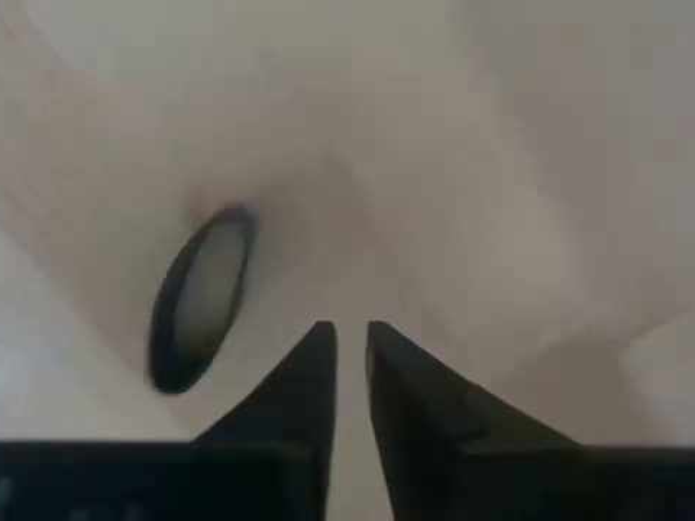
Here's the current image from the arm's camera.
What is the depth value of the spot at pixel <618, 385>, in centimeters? About 17.8 cm.
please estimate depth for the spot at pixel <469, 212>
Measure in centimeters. About 15.0 cm.
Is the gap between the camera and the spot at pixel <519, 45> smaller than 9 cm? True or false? False.
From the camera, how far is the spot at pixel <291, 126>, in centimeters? About 13.4 cm.
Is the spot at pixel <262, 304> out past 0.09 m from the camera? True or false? True.
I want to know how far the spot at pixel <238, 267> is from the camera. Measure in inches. About 5.3 in.
